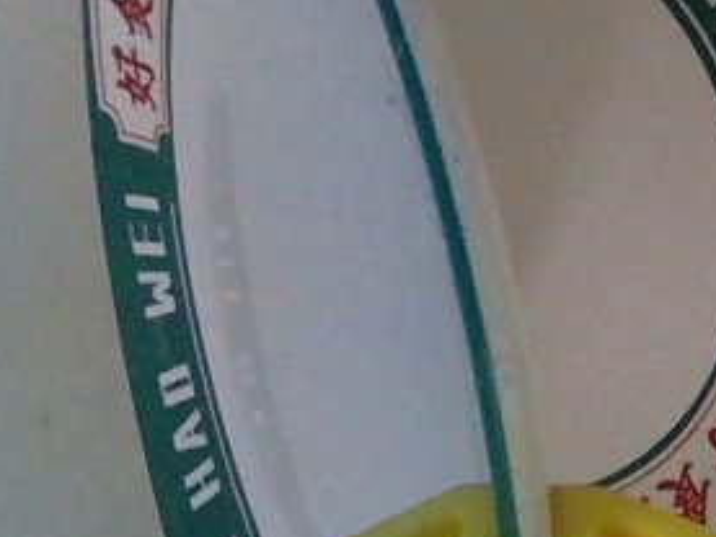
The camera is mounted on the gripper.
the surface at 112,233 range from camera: 222 millimetres.
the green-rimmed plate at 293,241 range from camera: 174 millimetres.
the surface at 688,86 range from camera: 176 millimetres.
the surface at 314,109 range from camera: 153 millimetres.
